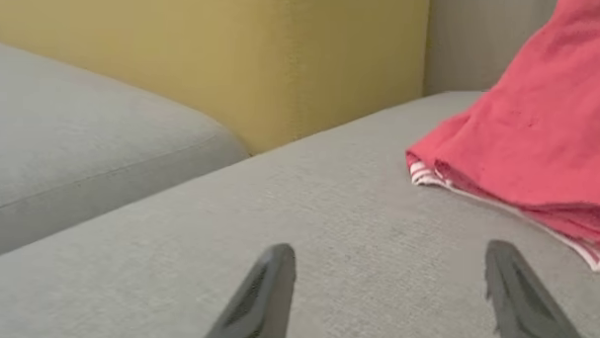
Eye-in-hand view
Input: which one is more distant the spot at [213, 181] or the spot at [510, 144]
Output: spot at [213, 181]
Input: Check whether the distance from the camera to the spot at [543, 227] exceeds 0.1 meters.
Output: yes
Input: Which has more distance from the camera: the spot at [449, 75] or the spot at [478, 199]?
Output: spot at [449, 75]
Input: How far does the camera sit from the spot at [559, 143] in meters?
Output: 0.282
